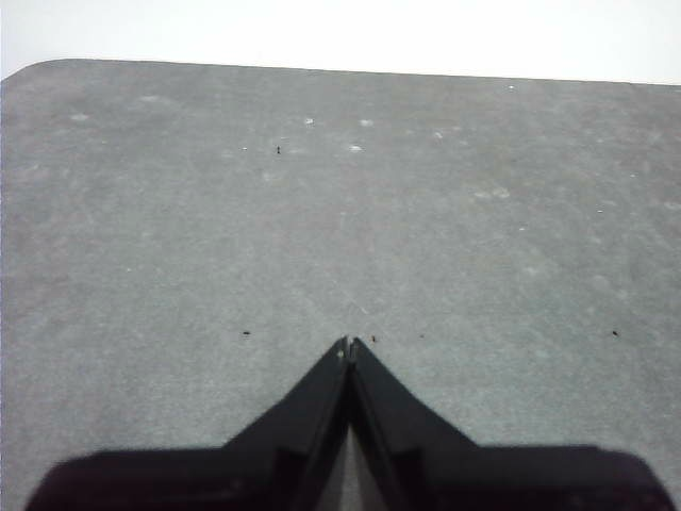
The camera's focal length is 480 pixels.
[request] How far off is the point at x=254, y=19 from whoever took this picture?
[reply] Approximately 656 mm.
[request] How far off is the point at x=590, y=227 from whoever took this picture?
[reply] Approximately 390 mm.
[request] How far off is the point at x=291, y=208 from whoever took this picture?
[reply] Approximately 386 mm.
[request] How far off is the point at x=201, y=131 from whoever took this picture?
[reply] Approximately 493 mm.
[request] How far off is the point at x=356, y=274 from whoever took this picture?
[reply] Approximately 322 mm.
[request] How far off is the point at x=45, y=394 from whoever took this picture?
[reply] Approximately 232 mm.
